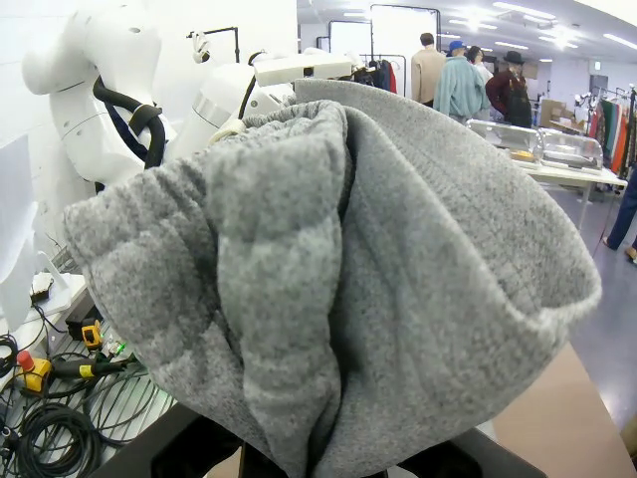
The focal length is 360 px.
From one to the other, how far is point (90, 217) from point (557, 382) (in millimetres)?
626

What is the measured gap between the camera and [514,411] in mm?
428

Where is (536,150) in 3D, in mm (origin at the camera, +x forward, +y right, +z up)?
(1628, 1162, 518)

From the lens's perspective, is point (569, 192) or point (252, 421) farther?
point (569, 192)

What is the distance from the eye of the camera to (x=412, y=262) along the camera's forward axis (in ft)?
0.186

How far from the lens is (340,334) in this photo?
0.067m

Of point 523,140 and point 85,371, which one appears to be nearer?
point 85,371

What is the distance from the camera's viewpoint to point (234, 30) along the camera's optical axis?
6.858ft

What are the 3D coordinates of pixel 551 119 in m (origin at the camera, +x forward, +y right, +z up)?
(4.621, 3.698, 2.032)

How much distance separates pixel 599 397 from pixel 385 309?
60.2 centimetres

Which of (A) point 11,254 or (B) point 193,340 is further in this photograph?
(A) point 11,254

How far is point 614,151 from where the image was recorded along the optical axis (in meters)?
3.204

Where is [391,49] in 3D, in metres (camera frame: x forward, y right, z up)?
(3.843, 0.880, 2.404)

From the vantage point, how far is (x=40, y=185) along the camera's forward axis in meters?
2.318

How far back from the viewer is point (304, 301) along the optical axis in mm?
57

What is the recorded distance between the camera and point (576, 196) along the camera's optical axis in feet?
11.361

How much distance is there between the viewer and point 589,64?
13.532 feet

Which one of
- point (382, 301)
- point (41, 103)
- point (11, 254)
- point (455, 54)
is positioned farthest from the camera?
point (455, 54)

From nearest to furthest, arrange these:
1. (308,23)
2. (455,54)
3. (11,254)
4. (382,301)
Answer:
(382,301) → (11,254) → (455,54) → (308,23)

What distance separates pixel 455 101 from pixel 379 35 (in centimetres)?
136.4

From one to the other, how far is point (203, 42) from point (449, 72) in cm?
245.0

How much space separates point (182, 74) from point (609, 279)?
365.8cm
